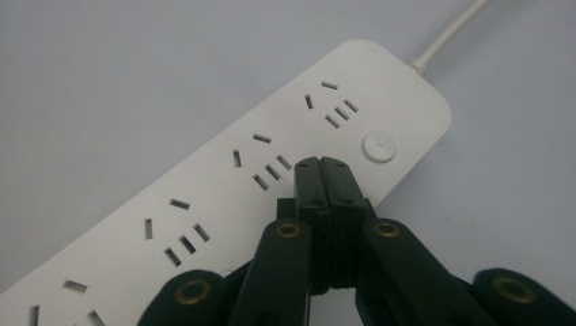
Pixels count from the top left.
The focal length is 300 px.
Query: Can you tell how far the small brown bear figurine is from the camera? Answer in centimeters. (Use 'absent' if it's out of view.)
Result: absent
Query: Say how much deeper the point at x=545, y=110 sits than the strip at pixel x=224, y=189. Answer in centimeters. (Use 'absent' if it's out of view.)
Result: 6.6 cm.
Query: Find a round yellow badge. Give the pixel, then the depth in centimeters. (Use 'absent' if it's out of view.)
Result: absent
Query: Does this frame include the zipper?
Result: No.
